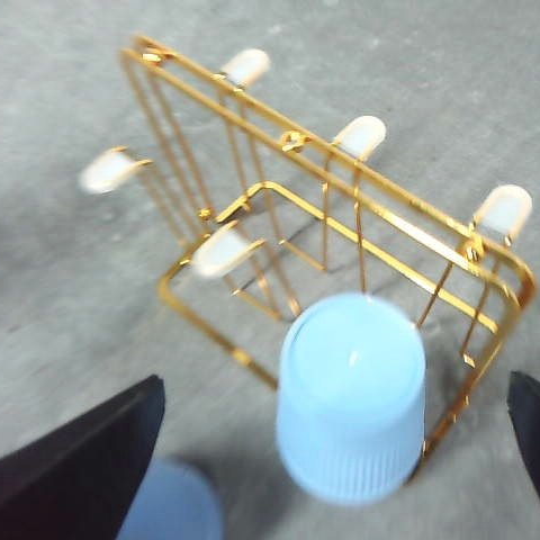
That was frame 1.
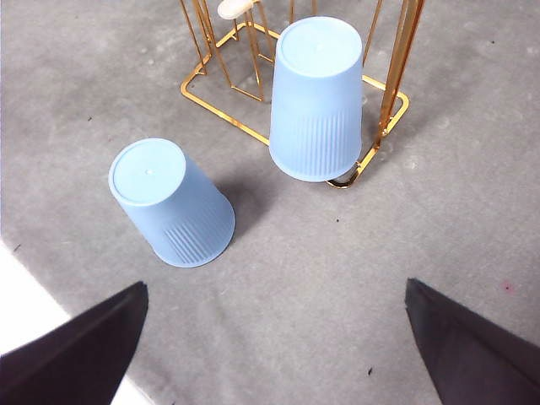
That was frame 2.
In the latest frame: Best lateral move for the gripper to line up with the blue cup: left.
